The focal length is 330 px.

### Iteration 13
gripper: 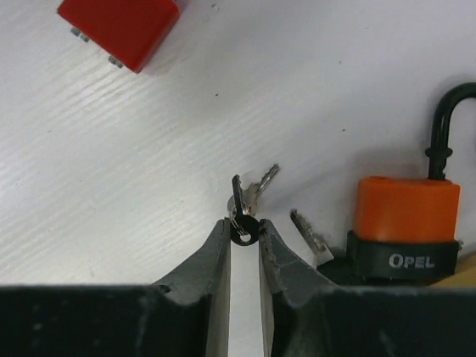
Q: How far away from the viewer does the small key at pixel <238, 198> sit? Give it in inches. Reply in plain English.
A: The small key at pixel <238, 198> appears at a camera distance of 5.8 inches.

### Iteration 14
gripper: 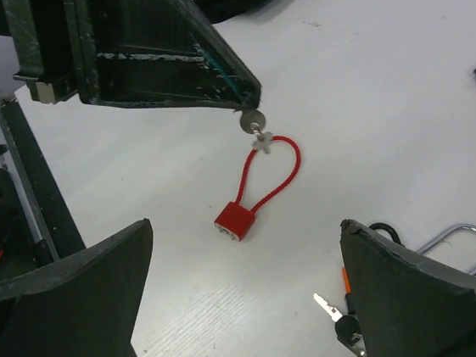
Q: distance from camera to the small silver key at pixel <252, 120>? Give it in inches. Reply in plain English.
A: The small silver key at pixel <252, 120> lies at roughly 7.1 inches from the camera.
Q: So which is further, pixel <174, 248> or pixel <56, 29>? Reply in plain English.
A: Of the pair pixel <174, 248> and pixel <56, 29>, the one farther out is pixel <174, 248>.
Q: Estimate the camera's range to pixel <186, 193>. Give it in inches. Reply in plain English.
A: The camera sees pixel <186, 193> at a depth of 15.7 inches.

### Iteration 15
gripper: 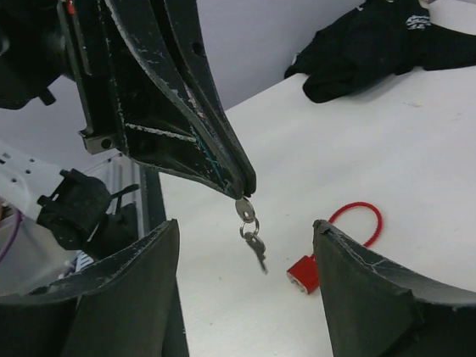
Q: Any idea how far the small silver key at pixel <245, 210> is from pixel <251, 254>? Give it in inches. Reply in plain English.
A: The distance from the small silver key at pixel <245, 210> to pixel <251, 254> is 10.7 inches.

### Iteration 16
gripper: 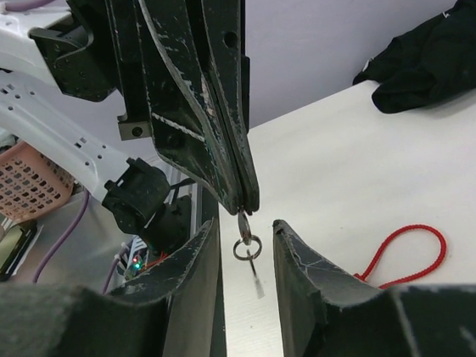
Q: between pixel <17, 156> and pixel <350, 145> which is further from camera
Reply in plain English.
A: As for pixel <17, 156> and pixel <350, 145>, the farther away is pixel <17, 156>.
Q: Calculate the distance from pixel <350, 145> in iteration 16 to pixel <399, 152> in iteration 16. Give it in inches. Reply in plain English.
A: Measured in 3D, the distance from pixel <350, 145> in iteration 16 to pixel <399, 152> in iteration 16 is 3.2 inches.
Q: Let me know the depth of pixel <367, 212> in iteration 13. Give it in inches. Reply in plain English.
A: The distance from the camera to pixel <367, 212> in iteration 13 is 5.5 inches.
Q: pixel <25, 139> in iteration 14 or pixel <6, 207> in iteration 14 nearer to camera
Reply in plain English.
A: Looking at pixel <25, 139> in iteration 14 and pixel <6, 207> in iteration 14, the camera sits closer to pixel <6, 207> in iteration 14.
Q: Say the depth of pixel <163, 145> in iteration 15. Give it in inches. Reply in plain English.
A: Pixel <163, 145> in iteration 15 sits 7.5 inches from the camera.
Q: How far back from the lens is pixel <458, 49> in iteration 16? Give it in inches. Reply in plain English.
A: Along the camera's viewing axis, pixel <458, 49> in iteration 16 is 19.7 inches out.
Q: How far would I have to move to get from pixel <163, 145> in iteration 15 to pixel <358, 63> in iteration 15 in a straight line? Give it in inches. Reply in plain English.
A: In the real scene, pixel <163, 145> in iteration 15 and pixel <358, 63> in iteration 15 are separated by 17.6 inches, point to point.
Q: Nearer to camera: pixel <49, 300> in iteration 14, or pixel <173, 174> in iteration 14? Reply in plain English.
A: Between pixel <49, 300> in iteration 14 and pixel <173, 174> in iteration 14, the lens is nearest to pixel <49, 300> in iteration 14.
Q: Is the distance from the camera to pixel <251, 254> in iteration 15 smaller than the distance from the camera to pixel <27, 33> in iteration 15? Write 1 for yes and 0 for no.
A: 0
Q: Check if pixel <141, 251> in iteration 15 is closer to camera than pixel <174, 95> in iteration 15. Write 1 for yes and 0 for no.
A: 1
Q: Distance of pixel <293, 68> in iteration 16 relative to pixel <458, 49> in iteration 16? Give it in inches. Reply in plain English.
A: The vector from pixel <458, 49> in iteration 16 to pixel <293, 68> in iteration 16 has a length of 12.2 inches.
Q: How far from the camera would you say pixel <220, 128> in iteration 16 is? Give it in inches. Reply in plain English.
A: From where the picture was taken, pixel <220, 128> in iteration 16 is about 5.6 inches away.
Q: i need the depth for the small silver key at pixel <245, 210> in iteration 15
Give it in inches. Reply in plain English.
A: The estimated depth of the small silver key at pixel <245, 210> in iteration 15 from the camera is 6.6 inches.
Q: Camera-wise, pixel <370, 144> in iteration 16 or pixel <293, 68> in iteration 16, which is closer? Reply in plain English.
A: Of pixel <370, 144> in iteration 16 and pixel <293, 68> in iteration 16, the lower depth value goes to pixel <370, 144> in iteration 16.
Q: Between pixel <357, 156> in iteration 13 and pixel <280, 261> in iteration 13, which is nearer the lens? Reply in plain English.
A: Looking at pixel <280, 261> in iteration 13 and pixel <357, 156> in iteration 13, what sits nearer the lens is pixel <280, 261> in iteration 13.
